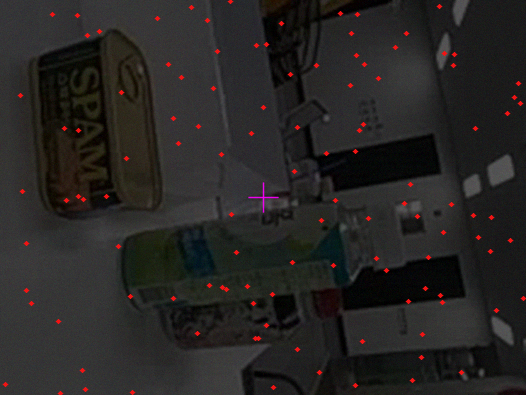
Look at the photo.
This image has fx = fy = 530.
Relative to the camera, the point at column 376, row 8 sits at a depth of 34.7 ft.
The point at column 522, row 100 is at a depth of 19.3 ft.
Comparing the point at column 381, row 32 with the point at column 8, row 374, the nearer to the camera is the point at column 8, row 374.
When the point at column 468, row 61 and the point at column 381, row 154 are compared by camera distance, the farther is the point at column 381, row 154.
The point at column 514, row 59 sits 19.3 ft from the camera.
